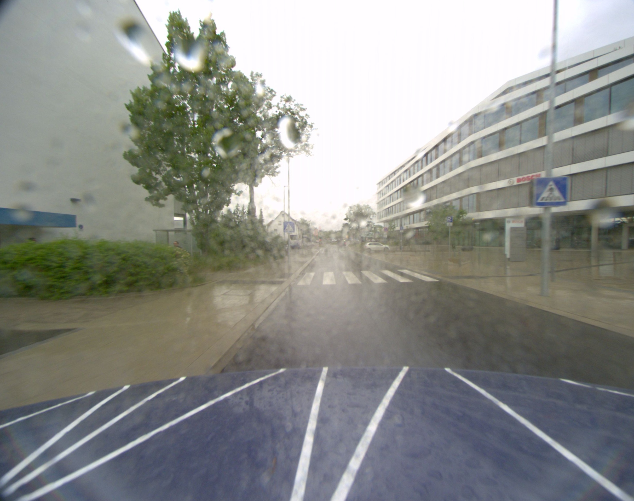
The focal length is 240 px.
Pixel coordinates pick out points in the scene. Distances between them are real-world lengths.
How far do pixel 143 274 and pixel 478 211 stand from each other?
42986mm

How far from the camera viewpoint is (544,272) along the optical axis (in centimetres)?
1073

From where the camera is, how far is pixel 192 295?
8823 millimetres

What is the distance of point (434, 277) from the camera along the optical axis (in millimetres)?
10384

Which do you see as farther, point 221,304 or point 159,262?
point 159,262

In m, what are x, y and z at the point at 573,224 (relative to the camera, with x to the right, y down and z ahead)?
(35.30, -3.55, 31.24)

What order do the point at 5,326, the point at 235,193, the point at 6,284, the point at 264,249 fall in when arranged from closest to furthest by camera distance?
the point at 5,326 < the point at 6,284 < the point at 235,193 < the point at 264,249

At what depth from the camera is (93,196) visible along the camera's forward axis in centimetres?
1411

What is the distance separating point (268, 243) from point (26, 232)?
13.6m

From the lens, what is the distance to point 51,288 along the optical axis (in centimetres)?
650

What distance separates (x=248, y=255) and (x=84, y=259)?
43.8 feet

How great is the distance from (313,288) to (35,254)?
783 cm

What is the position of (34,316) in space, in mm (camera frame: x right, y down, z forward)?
(-6574, 1526, 5837)

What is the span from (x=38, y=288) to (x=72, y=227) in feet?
22.0

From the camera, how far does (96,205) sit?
14297 mm

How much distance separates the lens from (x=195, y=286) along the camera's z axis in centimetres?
908

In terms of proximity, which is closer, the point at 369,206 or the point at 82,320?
the point at 82,320

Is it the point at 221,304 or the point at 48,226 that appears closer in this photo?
the point at 221,304

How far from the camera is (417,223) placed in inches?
2436

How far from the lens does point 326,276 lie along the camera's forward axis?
40.0 feet

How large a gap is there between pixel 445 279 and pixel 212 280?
1041 centimetres

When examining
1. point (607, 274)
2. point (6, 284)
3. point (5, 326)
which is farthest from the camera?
point (607, 274)

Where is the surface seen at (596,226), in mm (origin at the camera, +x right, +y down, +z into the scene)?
(32729, -2770, 26443)
